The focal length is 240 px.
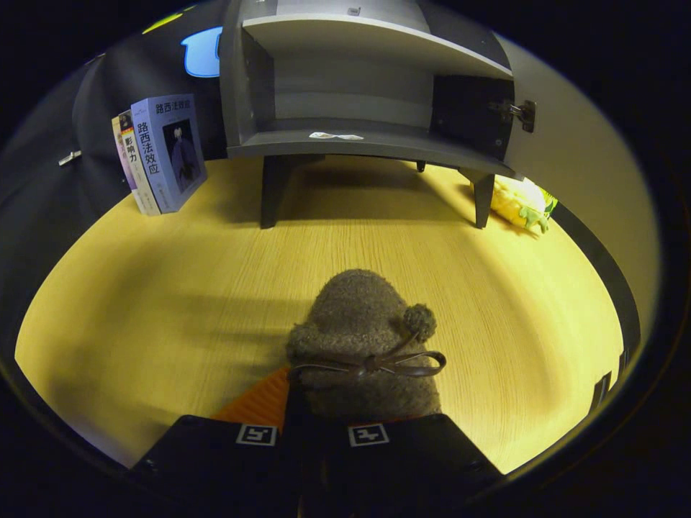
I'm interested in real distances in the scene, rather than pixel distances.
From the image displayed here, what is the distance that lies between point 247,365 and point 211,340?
0.042 meters

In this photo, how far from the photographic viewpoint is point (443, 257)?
0.267 meters

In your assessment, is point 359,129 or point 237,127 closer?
point 237,127

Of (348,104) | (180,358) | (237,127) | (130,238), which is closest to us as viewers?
(180,358)

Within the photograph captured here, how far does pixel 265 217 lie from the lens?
11.10 inches

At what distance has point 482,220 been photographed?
0.322 m

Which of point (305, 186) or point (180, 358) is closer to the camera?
point (180, 358)

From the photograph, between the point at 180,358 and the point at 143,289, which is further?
the point at 143,289

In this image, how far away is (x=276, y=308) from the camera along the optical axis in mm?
197

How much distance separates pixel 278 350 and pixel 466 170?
35.4 cm

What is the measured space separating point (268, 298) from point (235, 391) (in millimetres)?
101

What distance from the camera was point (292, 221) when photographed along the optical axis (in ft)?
1.003

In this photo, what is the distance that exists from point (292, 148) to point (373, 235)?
0.498ft

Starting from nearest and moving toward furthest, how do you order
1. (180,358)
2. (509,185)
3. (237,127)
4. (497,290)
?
(180,358), (237,127), (497,290), (509,185)

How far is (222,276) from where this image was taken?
0.723ft

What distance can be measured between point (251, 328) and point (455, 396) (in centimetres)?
18.1

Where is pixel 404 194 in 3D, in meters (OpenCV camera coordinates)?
(0.106, -0.130, 0.394)

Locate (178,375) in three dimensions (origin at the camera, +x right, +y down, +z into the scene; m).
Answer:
(-0.131, 0.107, 0.132)

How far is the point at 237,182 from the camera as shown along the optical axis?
0.410 m

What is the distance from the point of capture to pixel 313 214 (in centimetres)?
32.2

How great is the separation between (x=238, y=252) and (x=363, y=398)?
0.741 ft

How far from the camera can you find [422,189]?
0.423m

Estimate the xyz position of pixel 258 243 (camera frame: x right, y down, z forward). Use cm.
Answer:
(-10.2, -2.2, 26.6)
